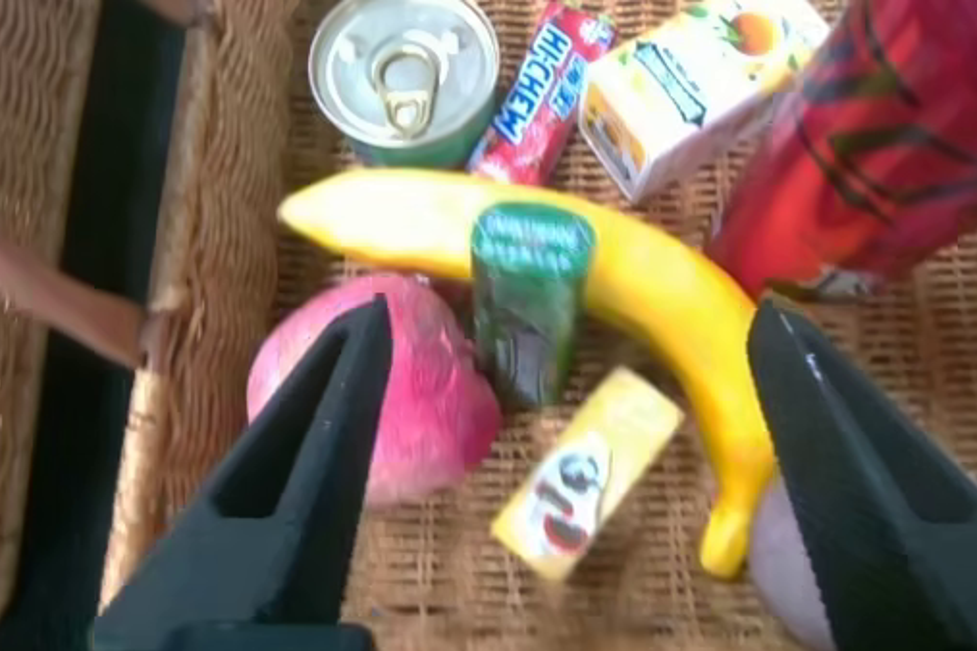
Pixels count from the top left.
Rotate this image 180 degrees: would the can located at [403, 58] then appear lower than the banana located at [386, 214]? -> Yes.
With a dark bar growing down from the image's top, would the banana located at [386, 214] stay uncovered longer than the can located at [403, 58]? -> Yes.
